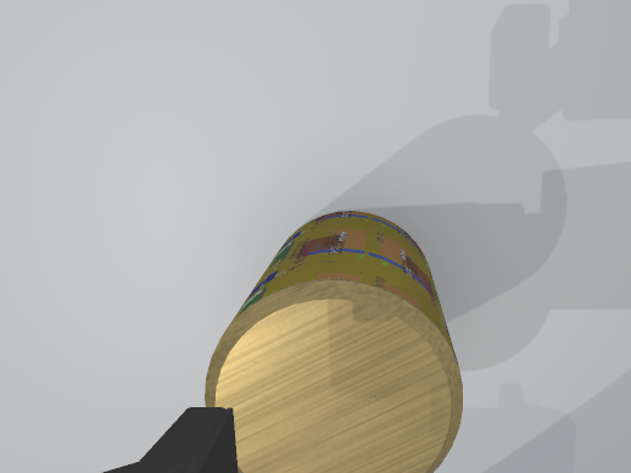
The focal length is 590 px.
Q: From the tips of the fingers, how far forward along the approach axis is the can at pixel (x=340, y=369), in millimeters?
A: 53 mm from the fingertips.
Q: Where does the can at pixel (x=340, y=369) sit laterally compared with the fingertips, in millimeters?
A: It comes to 25 mm left.
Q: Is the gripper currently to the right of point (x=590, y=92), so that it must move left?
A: no
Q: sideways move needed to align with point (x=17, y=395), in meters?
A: Probably 0.192 m left.
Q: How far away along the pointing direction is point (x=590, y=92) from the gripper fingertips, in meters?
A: Point (x=590, y=92): 0.164 m.
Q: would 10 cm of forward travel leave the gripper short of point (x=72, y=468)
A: yes
